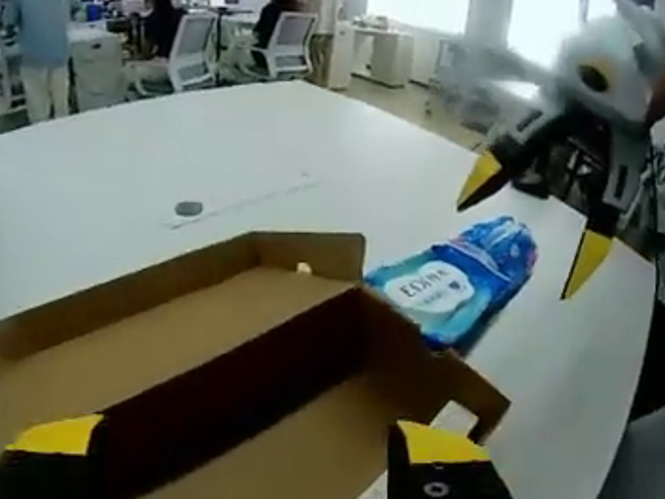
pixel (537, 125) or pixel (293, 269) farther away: pixel (293, 269)
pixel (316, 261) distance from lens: 363mm
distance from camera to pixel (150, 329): 297mm
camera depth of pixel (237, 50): 2872mm
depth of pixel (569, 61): 215mm
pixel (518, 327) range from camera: 438mm
